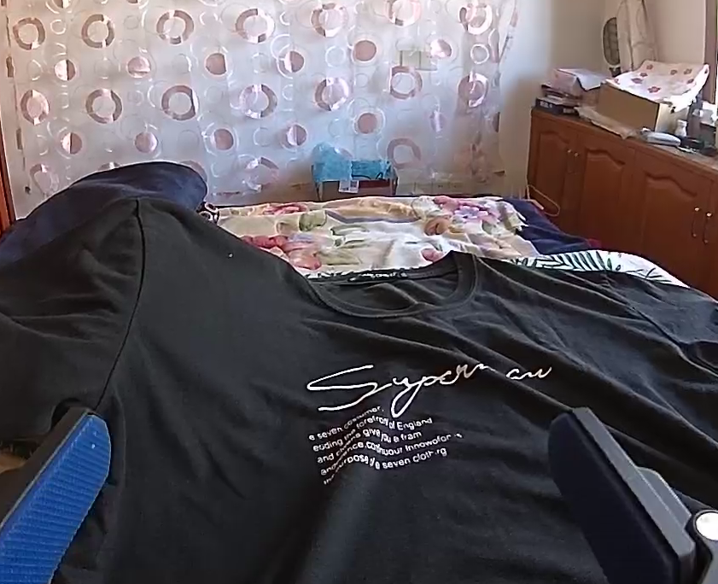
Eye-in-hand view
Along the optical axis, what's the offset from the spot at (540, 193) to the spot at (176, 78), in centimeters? About -37.4 cm.
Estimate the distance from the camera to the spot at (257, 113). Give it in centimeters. About 196.5 cm.
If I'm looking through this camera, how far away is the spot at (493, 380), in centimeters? About 36.0 cm.
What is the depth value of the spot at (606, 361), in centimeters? About 38.7 cm.
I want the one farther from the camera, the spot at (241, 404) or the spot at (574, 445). The spot at (241, 404).
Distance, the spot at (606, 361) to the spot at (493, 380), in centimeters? About 10.8 cm.
